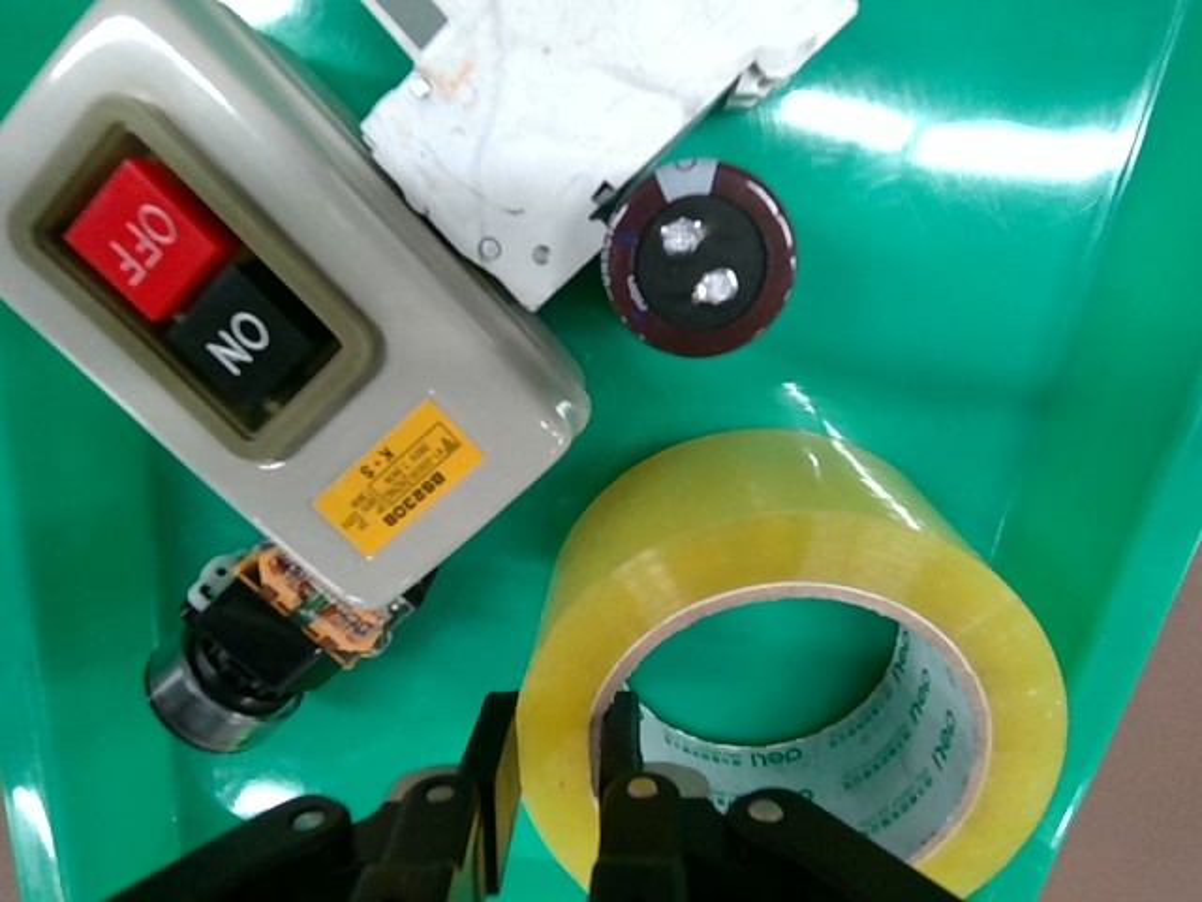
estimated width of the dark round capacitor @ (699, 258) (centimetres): 2.9
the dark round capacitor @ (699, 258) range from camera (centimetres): 11.2
